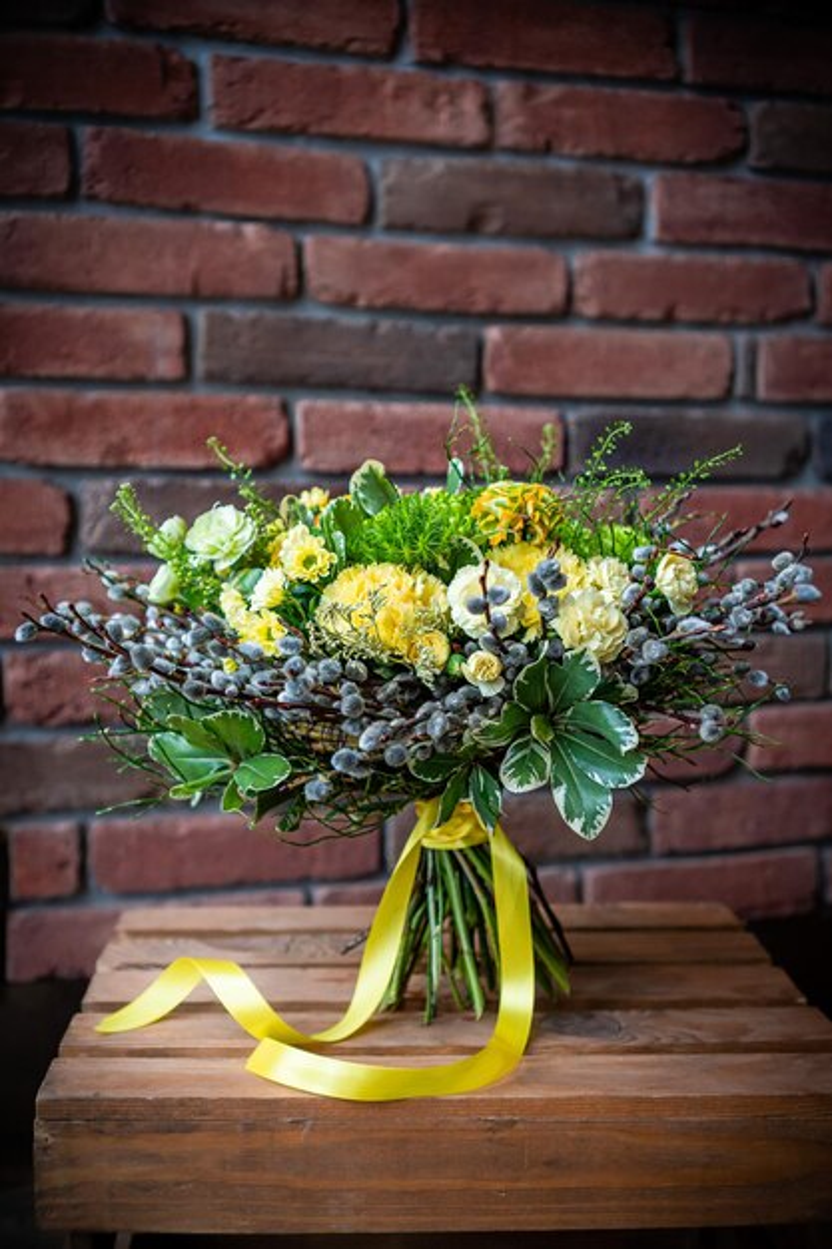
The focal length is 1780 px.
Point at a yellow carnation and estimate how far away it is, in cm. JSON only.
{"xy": [386, 613], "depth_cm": 92.6}
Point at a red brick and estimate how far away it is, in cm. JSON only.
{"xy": [216, 854], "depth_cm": 126.8}
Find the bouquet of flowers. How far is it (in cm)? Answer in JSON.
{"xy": [437, 665], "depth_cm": 93.9}
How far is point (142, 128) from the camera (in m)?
1.222
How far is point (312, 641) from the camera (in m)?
0.952
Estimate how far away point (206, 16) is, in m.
1.224
